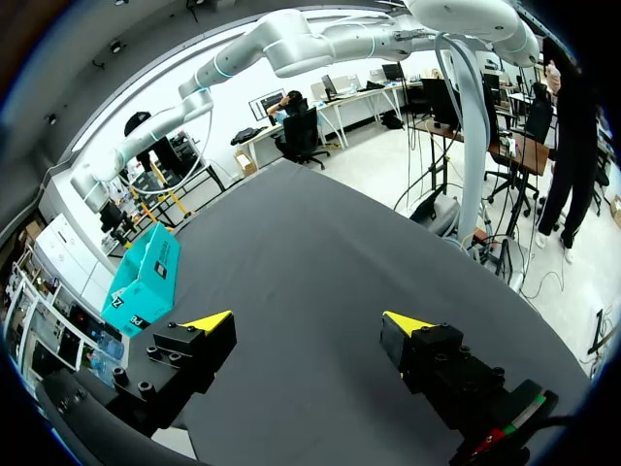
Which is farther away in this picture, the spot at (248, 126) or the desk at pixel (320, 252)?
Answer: the spot at (248, 126)
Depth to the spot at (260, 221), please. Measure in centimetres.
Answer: roughly 67.6 cm
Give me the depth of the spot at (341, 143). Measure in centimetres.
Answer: roughly 304.8 cm
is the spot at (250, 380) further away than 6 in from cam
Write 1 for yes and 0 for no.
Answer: 1
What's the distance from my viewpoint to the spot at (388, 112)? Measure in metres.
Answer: roughly 3.614 m
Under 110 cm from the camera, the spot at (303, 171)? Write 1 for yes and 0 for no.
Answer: 1
